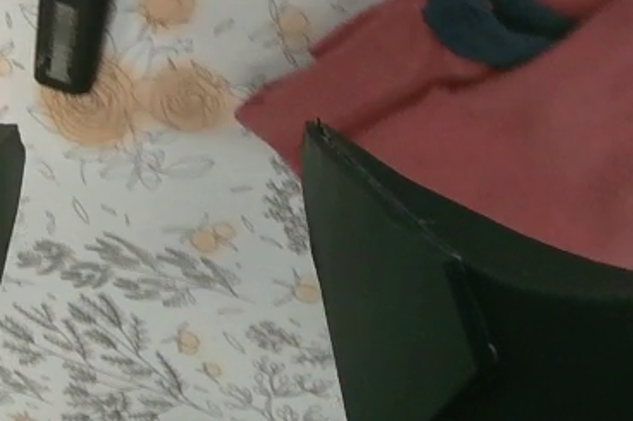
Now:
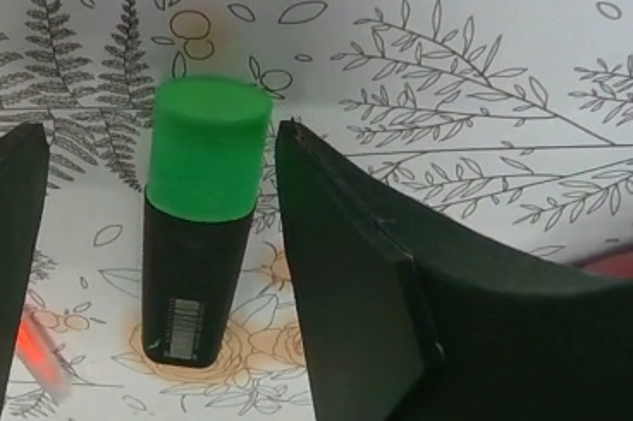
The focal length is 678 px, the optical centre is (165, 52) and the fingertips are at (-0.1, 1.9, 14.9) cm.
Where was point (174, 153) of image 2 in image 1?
out of view
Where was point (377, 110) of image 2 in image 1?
out of view
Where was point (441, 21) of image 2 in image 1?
out of view
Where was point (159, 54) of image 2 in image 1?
out of view
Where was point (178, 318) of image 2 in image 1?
[57, 28]
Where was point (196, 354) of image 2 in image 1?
[70, 76]
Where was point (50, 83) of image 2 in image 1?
out of view
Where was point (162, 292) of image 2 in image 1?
out of view
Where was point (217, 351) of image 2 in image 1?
[91, 82]
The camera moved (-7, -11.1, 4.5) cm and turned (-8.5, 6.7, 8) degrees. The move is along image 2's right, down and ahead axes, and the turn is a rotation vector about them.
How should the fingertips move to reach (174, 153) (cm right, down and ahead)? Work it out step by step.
Same point in image 1: out of view, so can't triangulate
Depth by eye ≈ 15.5 cm
Right of the camera = (x - centre x) × depth / focal length = (174 - 165) × 15.5 / 678 = 0.2 cm
Down from the camera = (y - centre y) × depth / focal length = (153 - 52) × 15.5 / 678 = 2.3 cm
Offset = (right, down, depth) - fingertips = (0.2, 2.3, 15.5) - (-0.1, 1.9, 14.9) = (0.3, 0.4, 0.6) cm
Would the fingertips close on that exact spot? yes
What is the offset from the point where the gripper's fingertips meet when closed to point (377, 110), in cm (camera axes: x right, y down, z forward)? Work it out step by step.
Same point in image 1: out of view, so can't triangulate
Depth by eye ≈ 15.7 cm
Right of the camera = (x - centre x) × depth / focal length = (377 - 165) × 15.7 / 678 = 4.9 cm
Down from the camera = (y - centre y) × depth / focal length = (110 - 52) × 15.7 / 678 = 1.3 cm
Offset = (right, down, depth) - fingertips = (4.9, 1.3, 15.7) - (-0.1, 1.9, 14.9) = (5.0, -0.6, 0.8) cm
Would the fingertips close on that exact spot? no
